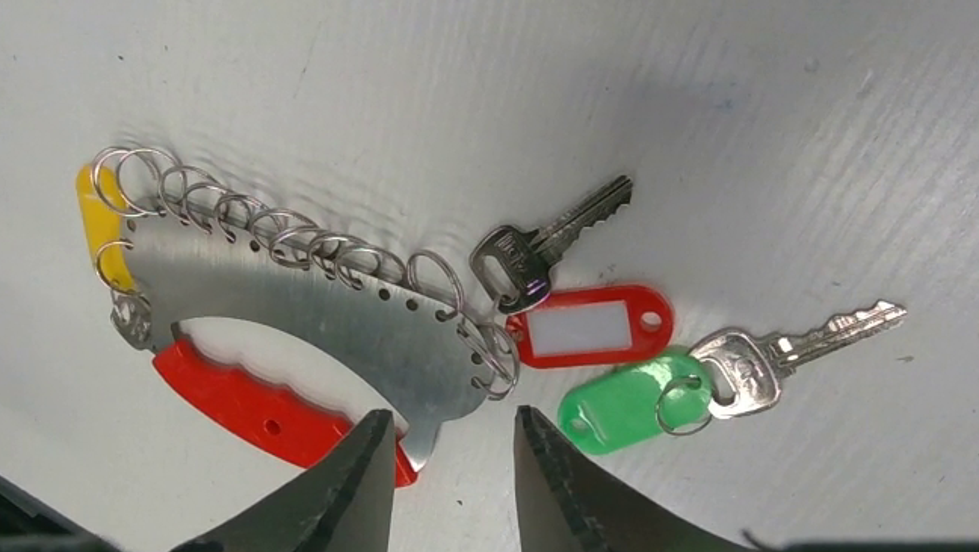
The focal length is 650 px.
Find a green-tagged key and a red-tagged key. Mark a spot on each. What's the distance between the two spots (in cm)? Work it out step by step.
Green-tagged key: pixel (629, 407), depth ≈ 19.5 cm
Red-tagged key: pixel (597, 327), depth ≈ 19.1 cm
Difference in the image plane ≈ 2.6 cm
Depth difference = 19.5 - 19.1 = 0.4 cm
Distance = √(difference in the image plane² + depth difference²) = √(2.6² + 0.4²) = 2.6 cm
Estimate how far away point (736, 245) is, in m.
0.168
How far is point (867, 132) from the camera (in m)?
0.147
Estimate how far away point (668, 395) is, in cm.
18.8
